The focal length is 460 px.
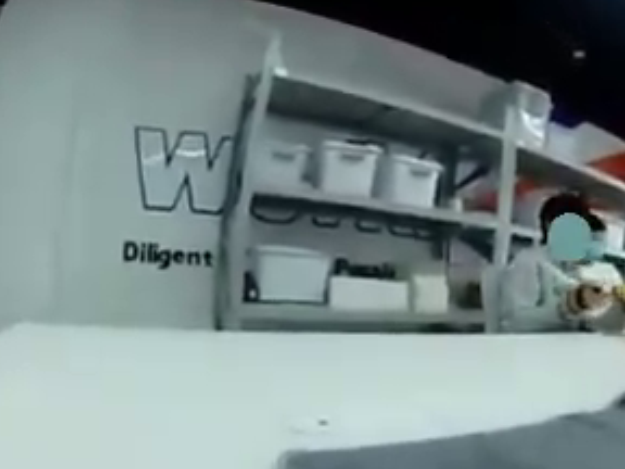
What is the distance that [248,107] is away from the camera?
269.7cm

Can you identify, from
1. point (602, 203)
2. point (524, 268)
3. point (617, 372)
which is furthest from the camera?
point (602, 203)

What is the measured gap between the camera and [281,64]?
9.313 feet

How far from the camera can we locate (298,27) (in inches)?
113.70

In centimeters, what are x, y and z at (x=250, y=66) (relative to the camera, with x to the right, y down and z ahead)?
(-44.0, -104.8, 276.9)

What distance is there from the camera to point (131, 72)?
2.49 metres

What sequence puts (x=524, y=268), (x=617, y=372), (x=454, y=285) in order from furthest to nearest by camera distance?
(x=454, y=285), (x=524, y=268), (x=617, y=372)

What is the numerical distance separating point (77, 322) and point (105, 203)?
0.66 m

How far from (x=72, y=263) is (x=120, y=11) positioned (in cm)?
147.2

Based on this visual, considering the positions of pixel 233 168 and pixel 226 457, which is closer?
pixel 226 457

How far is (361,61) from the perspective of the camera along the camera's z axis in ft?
9.95

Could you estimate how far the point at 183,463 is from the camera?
0.29 m

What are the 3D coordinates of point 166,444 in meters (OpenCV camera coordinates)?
(-0.127, 0.156, 0.329)

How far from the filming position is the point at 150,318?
98.66 inches

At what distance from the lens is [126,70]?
2477 millimetres

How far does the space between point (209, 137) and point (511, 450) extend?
2.58 m

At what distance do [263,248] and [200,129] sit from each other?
868 mm

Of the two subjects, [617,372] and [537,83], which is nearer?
[617,372]

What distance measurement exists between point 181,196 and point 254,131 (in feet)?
2.39

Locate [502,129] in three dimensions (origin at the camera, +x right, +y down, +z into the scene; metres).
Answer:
(1.214, -0.730, 2.824)

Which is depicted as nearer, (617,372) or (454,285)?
(617,372)

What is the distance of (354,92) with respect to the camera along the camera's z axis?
2327 mm

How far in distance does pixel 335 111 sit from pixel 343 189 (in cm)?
66.5
